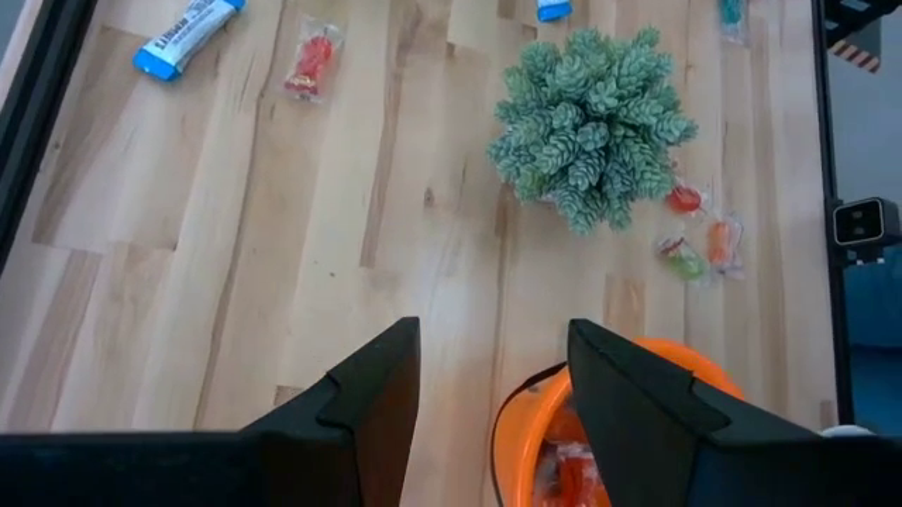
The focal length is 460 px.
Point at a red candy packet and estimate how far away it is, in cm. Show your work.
Position in the image: (320, 35)
Edges: (296, 55), (331, 65)
Size in the image = √((331 - 296)² + (65 - 55)²) = 36 px
True size ≈ 2.9 cm
Distance = focal length × true size / size in the image = 460 × 2.9 / 36 = 37.1 cm
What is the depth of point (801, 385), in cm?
45.3
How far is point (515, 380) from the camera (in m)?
0.377
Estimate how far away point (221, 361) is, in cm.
32.3
